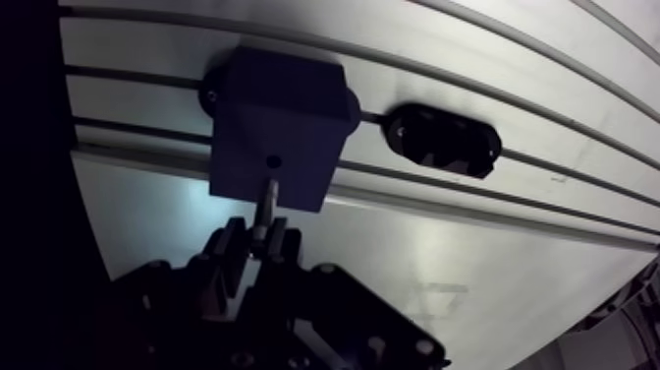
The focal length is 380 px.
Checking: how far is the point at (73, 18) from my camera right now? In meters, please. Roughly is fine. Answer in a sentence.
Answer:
The point at (73, 18) appears at a camera distance of 0.20 m.
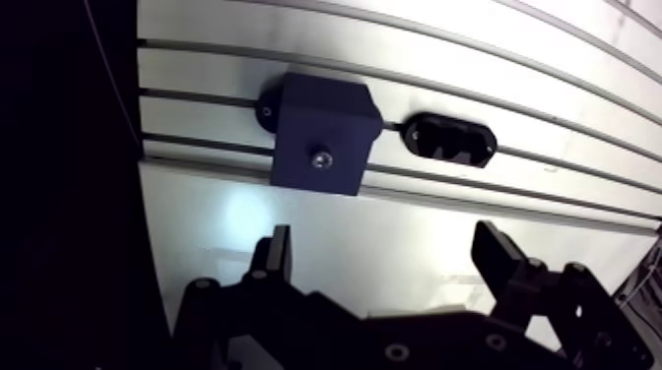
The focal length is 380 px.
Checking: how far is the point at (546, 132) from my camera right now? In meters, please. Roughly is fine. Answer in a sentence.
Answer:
The point at (546, 132) appears at a camera distance of 0.36 m.
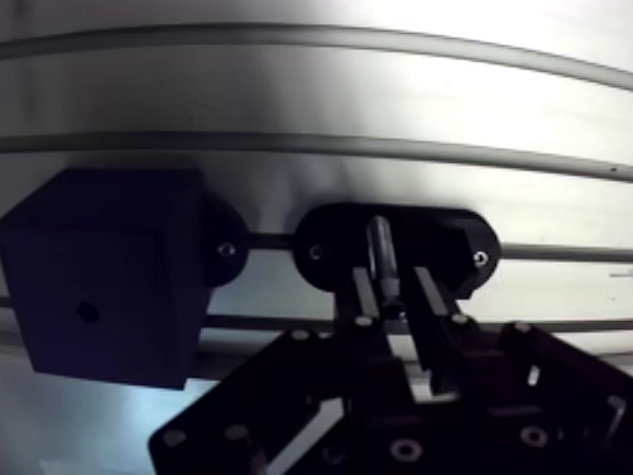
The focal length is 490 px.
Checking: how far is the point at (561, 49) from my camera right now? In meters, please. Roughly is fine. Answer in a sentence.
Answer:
The point at (561, 49) appears at a camera distance of 0.20 m.
